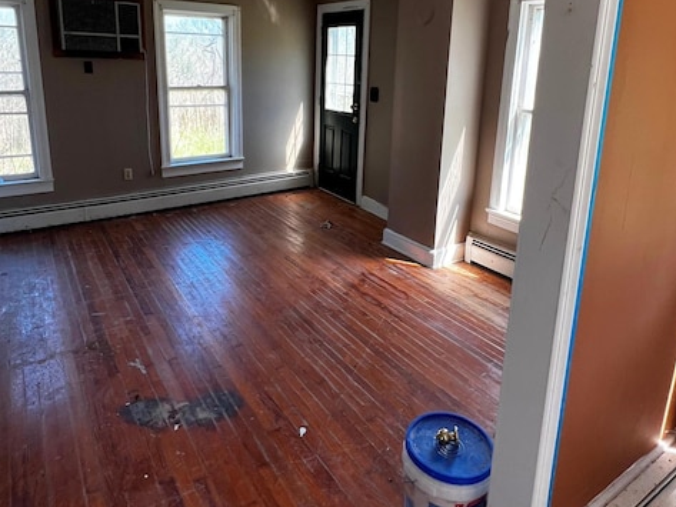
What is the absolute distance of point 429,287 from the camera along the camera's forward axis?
3895 mm

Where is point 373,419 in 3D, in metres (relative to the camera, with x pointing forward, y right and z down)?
(2.47, 0.17, 0.76)

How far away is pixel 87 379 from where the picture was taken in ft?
8.90

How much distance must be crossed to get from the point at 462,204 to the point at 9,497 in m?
3.39

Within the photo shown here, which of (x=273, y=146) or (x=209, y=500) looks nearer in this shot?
(x=209, y=500)

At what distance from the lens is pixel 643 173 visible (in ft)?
4.54

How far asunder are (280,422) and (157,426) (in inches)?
21.4

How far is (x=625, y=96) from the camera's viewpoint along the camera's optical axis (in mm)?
1220

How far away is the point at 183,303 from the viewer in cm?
353

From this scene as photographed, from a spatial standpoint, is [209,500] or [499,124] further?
[499,124]

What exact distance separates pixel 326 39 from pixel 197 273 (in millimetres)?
3204

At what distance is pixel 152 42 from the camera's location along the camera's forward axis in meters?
4.91

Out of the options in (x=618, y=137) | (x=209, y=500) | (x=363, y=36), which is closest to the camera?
(x=618, y=137)

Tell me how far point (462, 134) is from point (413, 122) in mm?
406

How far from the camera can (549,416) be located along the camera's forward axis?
1.37 metres

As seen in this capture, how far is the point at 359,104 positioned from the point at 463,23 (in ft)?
5.96

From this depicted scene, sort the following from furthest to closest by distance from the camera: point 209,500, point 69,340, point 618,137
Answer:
point 69,340, point 209,500, point 618,137

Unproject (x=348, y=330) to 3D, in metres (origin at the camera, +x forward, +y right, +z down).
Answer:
(3.25, 0.06, 0.47)

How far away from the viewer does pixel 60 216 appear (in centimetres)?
489

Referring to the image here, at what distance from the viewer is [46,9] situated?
14.3ft

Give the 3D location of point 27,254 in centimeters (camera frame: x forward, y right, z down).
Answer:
(424, -247, 1)

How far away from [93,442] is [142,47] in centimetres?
380

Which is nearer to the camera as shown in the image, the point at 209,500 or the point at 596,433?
the point at 596,433
